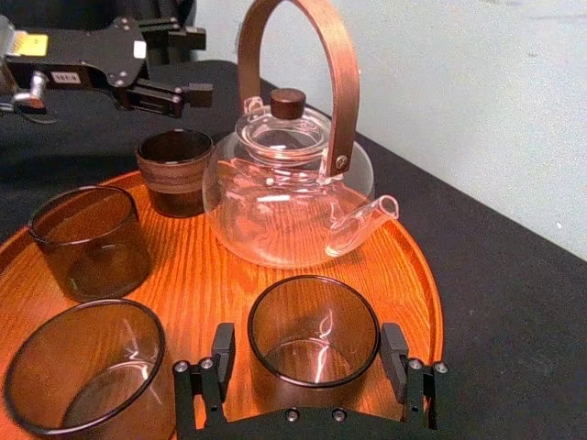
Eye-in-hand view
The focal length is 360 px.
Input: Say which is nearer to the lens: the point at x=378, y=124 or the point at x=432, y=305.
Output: the point at x=432, y=305
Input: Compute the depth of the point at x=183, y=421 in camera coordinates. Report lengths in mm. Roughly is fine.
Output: 133 mm
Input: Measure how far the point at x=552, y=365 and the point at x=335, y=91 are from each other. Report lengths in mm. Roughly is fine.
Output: 225 mm
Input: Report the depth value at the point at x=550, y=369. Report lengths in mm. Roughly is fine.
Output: 233 mm
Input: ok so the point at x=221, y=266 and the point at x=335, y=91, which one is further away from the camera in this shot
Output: the point at x=221, y=266
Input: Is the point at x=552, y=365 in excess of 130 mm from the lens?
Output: yes
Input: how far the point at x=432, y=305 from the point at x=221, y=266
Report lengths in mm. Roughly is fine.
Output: 162 mm
